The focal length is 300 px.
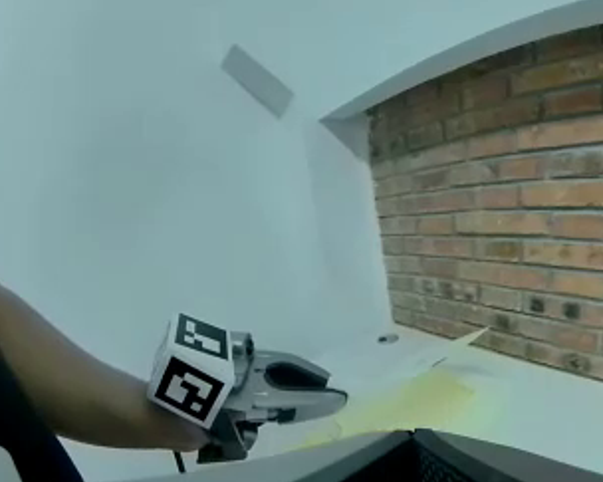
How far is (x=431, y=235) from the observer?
0.737m

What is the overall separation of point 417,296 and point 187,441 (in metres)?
0.715

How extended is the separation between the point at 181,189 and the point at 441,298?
78.3 cm

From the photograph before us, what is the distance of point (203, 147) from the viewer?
2.982 feet

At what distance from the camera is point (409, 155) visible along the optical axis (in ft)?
2.520

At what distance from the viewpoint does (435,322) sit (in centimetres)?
76.8

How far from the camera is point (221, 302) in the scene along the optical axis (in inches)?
36.30

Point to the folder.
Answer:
[427,367]

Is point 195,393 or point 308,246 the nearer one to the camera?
point 195,393

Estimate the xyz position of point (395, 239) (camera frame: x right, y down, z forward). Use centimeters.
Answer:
(27.4, -1.0, 86.8)

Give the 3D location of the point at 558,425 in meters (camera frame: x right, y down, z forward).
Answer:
(0.407, 0.309, 0.313)

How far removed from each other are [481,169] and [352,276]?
49.6 cm

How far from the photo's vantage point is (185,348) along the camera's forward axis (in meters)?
0.257

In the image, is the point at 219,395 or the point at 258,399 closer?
the point at 219,395

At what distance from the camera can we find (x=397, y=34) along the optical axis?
54.6 cm

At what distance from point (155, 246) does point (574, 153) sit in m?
1.012

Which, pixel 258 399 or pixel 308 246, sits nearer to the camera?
pixel 258 399

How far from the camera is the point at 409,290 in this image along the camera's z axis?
0.847 m
